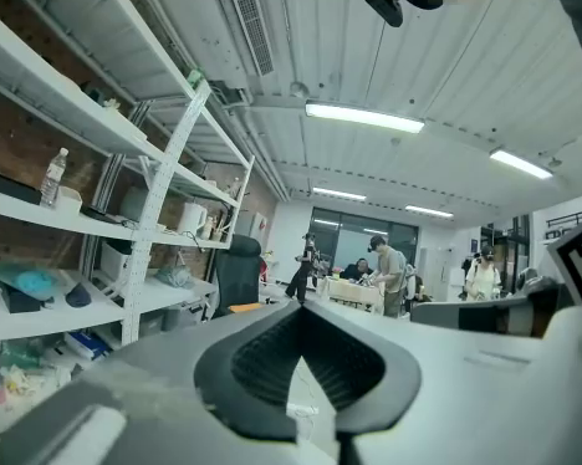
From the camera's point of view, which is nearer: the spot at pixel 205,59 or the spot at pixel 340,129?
spot at pixel 205,59

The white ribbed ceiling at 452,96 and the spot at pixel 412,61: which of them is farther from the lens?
white ribbed ceiling at 452,96

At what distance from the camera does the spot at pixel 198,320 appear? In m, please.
1.57

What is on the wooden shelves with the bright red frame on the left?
The shelves on the left are white, not wood with a red frame, and they hold a clear bottle and various other items.

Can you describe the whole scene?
This is a wide-angle view of a workshop-like indoor room with a ribbed white ceiling and bright strip lights. White metal shelves holding a bottle and assorted items stand on the left against a brick wall, with a dark chair nearby. Several people are in the background around a table, and a dark gripper is in the foreground.

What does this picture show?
It shows a room with cluttered shelving and several people in the background, seen from behind a dark gripper.

